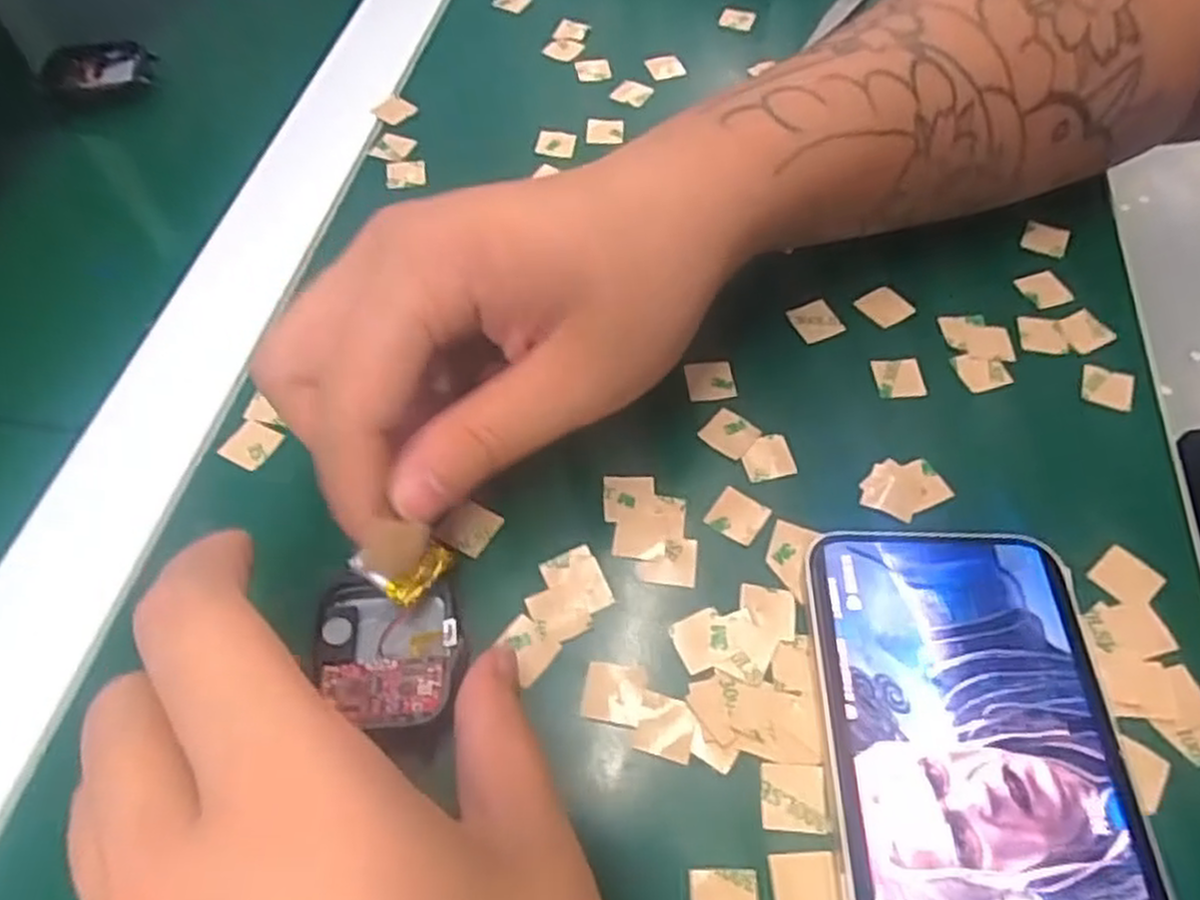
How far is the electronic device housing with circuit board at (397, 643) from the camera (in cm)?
20.8
